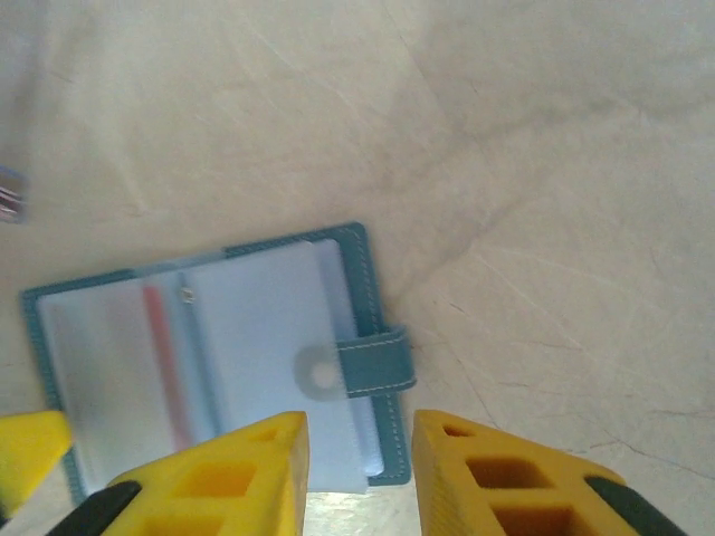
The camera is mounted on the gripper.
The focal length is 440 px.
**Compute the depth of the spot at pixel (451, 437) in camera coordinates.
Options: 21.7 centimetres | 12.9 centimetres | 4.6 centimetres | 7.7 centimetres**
7.7 centimetres

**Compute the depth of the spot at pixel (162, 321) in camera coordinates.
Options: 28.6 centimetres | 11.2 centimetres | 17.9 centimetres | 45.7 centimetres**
17.9 centimetres

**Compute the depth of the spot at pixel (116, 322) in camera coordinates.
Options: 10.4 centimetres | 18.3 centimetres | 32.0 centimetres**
18.3 centimetres

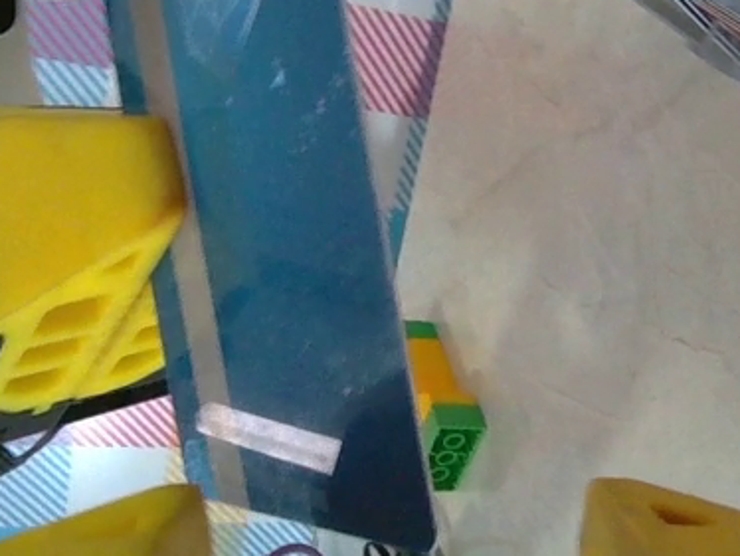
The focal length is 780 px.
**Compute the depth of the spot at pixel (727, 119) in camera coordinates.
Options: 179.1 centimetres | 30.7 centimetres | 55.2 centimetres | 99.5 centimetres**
30.7 centimetres

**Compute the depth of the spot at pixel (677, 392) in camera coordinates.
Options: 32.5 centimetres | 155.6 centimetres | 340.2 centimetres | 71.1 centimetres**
32.5 centimetres

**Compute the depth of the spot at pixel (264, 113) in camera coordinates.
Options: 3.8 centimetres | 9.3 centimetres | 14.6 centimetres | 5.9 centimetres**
9.3 centimetres

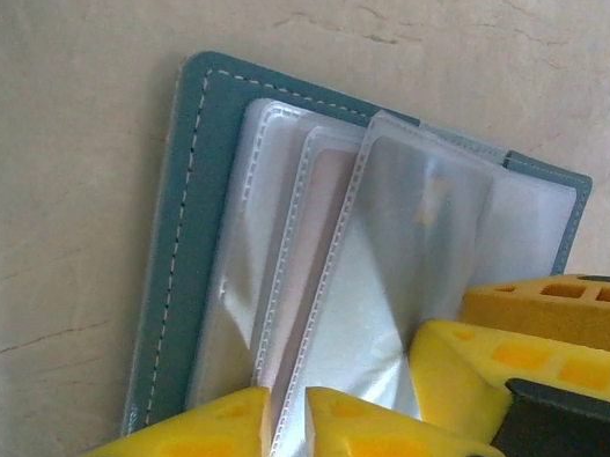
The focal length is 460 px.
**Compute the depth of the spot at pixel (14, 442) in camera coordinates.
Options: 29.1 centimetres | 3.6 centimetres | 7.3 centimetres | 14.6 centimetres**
7.3 centimetres

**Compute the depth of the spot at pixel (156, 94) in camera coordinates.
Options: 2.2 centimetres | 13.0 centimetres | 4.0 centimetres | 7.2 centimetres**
7.2 centimetres

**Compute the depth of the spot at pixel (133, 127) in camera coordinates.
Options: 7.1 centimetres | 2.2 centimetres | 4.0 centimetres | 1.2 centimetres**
7.1 centimetres

